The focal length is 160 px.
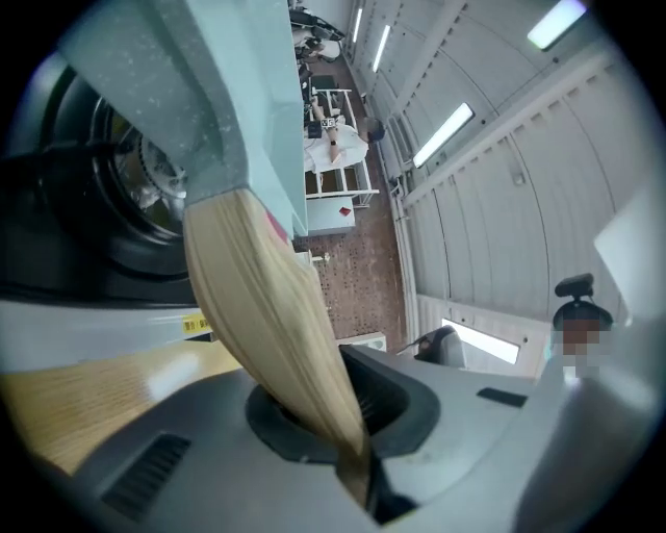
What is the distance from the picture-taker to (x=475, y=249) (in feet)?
5.464

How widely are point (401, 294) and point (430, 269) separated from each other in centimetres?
71.3

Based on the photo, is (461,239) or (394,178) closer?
(461,239)

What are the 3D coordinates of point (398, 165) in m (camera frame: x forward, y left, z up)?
(2.722, -1.294, 2.120)

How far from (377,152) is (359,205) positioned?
5.564 feet

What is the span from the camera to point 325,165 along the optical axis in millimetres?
1268

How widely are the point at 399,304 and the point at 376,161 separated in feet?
10.548

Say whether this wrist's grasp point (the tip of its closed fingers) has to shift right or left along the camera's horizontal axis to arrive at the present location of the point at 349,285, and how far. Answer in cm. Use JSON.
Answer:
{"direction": "right", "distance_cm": 25.8}

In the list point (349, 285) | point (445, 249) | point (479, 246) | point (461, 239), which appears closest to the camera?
point (479, 246)

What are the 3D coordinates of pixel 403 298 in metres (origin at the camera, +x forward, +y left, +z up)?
(2.839, -1.319, -0.564)

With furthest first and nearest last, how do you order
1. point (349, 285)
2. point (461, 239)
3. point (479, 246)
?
point (349, 285)
point (461, 239)
point (479, 246)

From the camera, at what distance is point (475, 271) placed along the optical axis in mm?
1689

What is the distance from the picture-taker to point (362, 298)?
2795 mm

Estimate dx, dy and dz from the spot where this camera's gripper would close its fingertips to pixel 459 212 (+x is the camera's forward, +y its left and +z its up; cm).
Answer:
(172.7, -179.2, 86.3)

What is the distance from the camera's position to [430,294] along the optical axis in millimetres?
2570

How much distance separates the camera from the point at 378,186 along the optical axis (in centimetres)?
310.7

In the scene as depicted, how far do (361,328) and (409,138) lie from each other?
12.577ft

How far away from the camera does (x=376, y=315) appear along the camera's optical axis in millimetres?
2766

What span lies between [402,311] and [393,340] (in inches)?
22.86

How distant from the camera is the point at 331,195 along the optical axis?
2.441 meters

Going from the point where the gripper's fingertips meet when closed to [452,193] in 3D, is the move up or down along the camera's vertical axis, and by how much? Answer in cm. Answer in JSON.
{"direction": "up", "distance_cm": 119.6}

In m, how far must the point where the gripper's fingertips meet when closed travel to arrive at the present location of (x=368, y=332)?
2.904

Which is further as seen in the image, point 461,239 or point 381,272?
point 381,272

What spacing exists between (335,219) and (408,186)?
1.801 meters

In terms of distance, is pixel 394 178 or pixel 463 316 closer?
pixel 463 316

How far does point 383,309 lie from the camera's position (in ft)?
9.150

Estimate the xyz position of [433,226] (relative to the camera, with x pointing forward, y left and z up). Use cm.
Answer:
(238.1, -169.6, 73.0)
